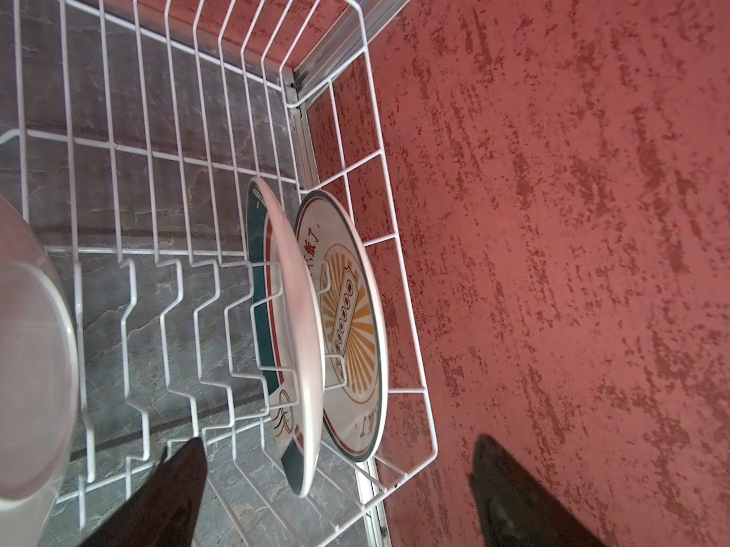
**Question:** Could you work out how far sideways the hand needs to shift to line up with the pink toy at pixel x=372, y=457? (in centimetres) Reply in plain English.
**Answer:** I can't find the pink toy in this picture.

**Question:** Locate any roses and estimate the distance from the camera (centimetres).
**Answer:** I'd need a view that shows the roses, and this one doesn't.

